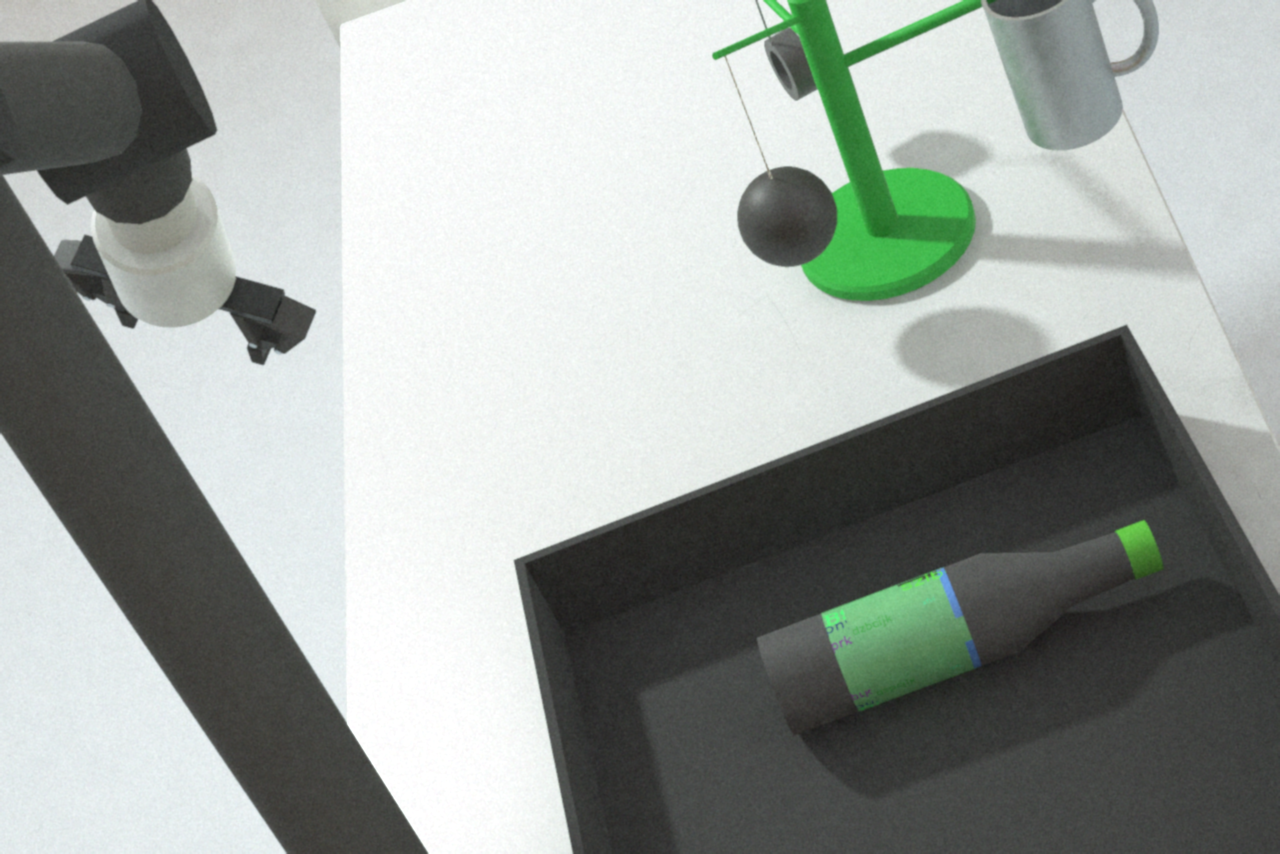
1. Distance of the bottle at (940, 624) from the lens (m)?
1.24
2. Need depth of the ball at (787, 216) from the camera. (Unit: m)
1.42
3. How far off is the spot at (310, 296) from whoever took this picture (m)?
3.18
